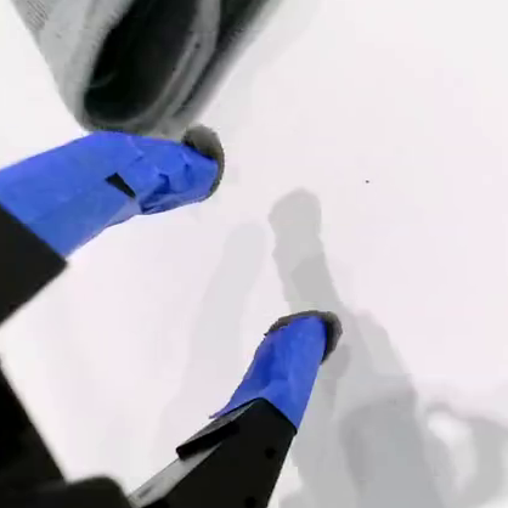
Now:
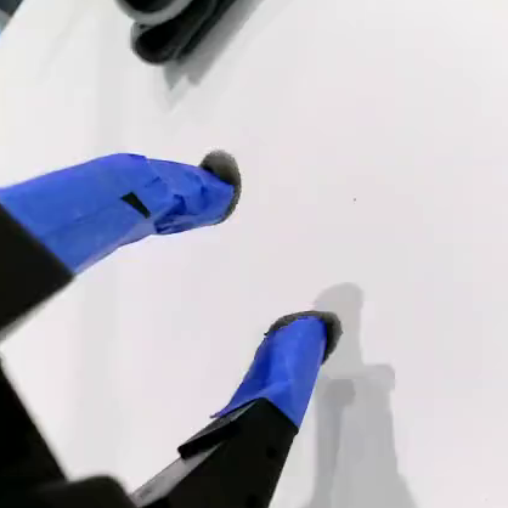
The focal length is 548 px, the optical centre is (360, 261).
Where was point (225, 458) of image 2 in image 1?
on the gripper
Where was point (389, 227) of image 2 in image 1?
[425, 218]
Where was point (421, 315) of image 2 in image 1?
[480, 319]
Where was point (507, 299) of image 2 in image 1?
out of view
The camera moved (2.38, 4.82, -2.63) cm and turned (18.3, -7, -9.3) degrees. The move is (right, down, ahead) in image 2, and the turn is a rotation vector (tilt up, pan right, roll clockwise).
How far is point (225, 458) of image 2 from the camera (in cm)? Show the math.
In image 1: it moves with the camera, so can't triangulate
Depth by eye ≈ 8.6 cm
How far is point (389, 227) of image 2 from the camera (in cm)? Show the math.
In image 1: (425, 218)
Lens distortion: small
Without the rotation = (425, 218) rotated by (-18.3, 7, 9.3) degrees = (489, 414)
Disparity in y = 414 - 227 = 187 px
Pixels from centre = 414 - 261 = 153 px
Depth = (focal length * move down - pixels from centre * move ahead) / disparity = (548 * 4.82 - 153 * (-2.63)) / 187 = (2641.36 - (-402.39)) / 187 = 3043.75 / 187 = 16.3 cm
